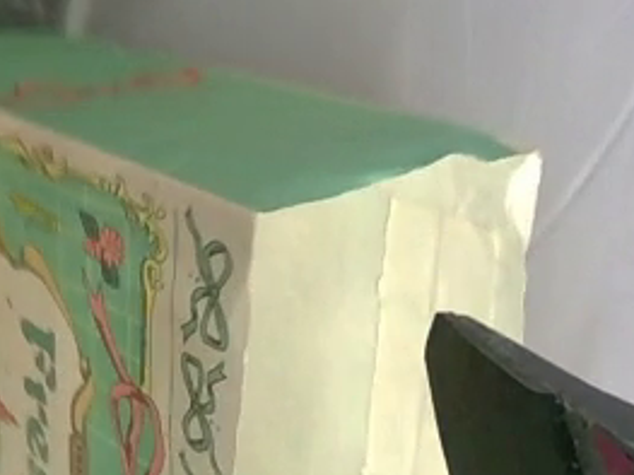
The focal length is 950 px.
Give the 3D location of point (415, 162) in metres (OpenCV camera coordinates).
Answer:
(0.025, -0.020, 0.252)

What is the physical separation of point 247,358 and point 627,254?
0.598 ft

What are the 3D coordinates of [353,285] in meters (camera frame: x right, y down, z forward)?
(0.011, 0.015, 0.313)

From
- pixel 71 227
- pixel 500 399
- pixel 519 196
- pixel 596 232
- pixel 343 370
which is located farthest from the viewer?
pixel 596 232

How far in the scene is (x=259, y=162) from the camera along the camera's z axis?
0.802 feet

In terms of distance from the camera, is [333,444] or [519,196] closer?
[519,196]

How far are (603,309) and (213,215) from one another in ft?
0.615

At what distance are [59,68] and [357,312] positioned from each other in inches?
5.69

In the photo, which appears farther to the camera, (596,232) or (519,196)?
(596,232)

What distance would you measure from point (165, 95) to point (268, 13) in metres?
0.147

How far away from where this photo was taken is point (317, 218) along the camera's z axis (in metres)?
0.224

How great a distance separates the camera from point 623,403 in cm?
10.4

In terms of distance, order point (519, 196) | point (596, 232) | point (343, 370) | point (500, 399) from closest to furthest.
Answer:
point (500, 399) → point (519, 196) → point (343, 370) → point (596, 232)

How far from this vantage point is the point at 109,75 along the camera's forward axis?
1.125 feet

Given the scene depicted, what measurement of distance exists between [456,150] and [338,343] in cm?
8.3

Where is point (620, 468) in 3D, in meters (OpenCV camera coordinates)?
(0.027, 0.021, 0.090)

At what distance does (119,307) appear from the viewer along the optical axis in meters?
0.254

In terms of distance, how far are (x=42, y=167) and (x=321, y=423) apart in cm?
12.4

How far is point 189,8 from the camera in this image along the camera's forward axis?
0.479 m

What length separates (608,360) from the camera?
35.5 centimetres

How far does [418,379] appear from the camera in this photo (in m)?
0.330

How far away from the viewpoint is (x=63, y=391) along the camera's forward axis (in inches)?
11.21

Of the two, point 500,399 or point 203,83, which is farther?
point 203,83
